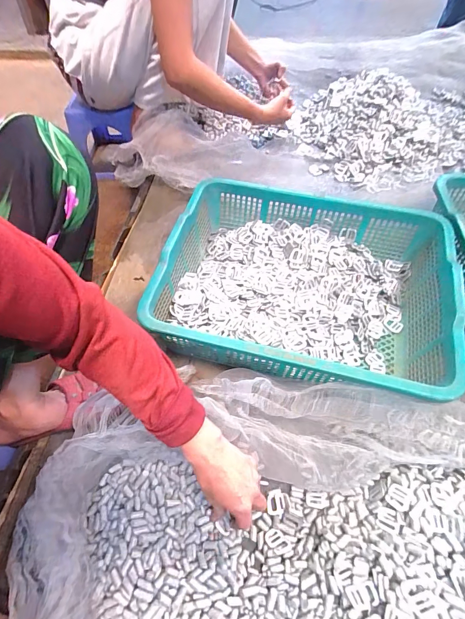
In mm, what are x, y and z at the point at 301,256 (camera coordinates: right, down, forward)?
(136, -102, 670)

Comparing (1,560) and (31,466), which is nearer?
(1,560)

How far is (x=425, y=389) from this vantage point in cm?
44.2

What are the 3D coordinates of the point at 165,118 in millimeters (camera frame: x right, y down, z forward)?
(-183, -509, 917)

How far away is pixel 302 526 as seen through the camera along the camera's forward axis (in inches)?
16.98

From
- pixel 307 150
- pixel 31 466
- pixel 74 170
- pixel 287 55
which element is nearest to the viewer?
pixel 74 170

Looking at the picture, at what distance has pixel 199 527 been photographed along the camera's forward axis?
1.375ft

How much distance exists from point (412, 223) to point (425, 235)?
4.0 cm

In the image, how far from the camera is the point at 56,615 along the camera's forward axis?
283 millimetres

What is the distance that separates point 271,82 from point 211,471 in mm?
1190

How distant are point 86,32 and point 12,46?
1440 millimetres

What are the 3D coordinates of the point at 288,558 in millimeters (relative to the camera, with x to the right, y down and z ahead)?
(74, 330, 408)

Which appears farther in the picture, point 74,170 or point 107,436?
point 107,436

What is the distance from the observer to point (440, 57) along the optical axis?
132.9 centimetres

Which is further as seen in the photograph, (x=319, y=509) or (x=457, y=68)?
(x=457, y=68)

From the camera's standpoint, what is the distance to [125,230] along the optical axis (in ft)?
2.58

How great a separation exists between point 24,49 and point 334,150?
5.753ft

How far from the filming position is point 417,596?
0.33 m

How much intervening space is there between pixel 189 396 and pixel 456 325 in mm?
413

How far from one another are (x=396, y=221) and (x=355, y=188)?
0.966 ft

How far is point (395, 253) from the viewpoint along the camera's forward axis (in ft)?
2.36

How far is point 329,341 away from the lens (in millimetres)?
591

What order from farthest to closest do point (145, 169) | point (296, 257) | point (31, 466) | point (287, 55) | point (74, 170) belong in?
point (287, 55), point (145, 169), point (296, 257), point (31, 466), point (74, 170)
